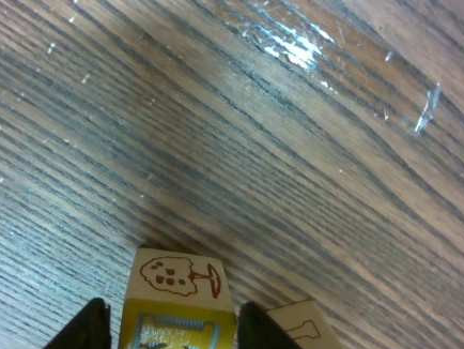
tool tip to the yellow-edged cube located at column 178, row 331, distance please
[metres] approximately 0.004 m
